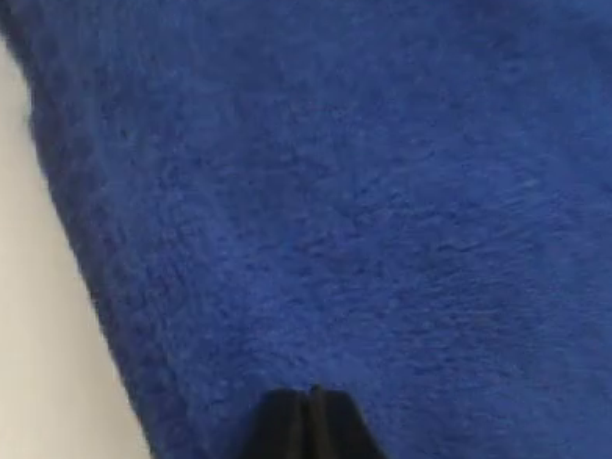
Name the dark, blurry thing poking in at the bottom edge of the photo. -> Probably the gripper's fingertips
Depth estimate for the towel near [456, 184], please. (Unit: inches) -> 5.5
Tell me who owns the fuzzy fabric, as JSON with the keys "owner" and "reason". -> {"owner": null, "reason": "The photo doesn't show who owns the fabric."}
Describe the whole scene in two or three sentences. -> A fuzzy blue cloth, like a towel or blanket, fills most of the view, with its edge running down the left side. A plain pale surface shows to the left of it. The dark, blurry tips of what is likely the gripper poke in at the bottom.
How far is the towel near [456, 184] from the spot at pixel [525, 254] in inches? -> 0.8
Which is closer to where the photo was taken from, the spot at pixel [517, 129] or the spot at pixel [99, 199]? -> spot at pixel [99, 199]
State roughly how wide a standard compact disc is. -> A standard compact disc is about 12 centimetres across.
